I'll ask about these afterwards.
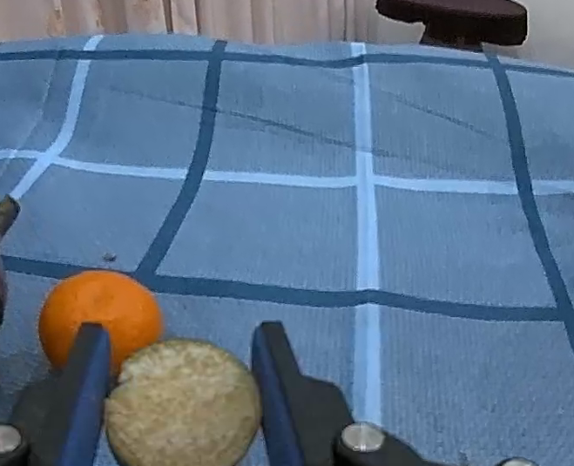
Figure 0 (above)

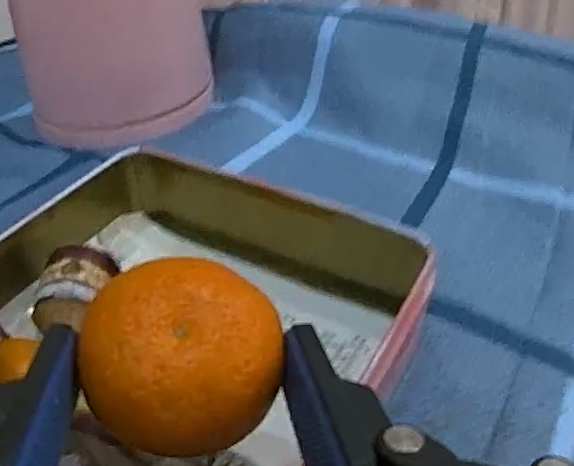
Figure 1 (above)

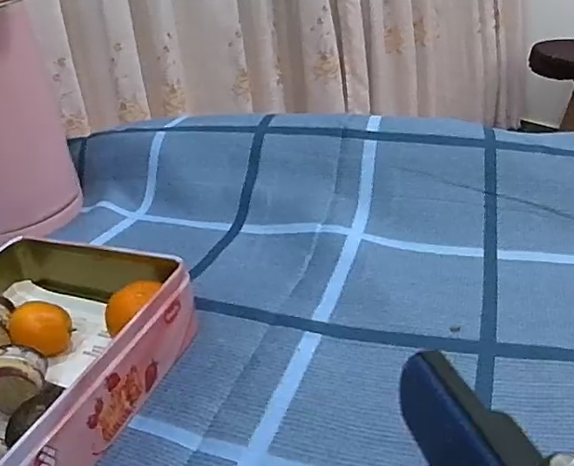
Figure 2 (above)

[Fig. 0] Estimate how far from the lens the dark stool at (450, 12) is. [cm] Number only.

175.6

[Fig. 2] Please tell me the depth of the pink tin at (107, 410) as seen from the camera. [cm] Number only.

24.1

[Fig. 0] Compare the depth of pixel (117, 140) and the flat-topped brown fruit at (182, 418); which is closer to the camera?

flat-topped brown fruit at (182, 418)

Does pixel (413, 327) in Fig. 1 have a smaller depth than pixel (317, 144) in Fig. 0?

Yes

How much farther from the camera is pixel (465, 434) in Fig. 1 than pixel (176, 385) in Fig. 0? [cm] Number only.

7.3

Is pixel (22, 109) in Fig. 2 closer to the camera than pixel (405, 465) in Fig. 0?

No

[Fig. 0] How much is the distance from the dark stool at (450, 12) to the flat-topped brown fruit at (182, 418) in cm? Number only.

195.1

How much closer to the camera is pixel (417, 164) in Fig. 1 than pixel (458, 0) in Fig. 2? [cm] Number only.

162.3

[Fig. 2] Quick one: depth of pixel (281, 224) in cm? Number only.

43.1

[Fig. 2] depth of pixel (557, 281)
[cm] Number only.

33.5

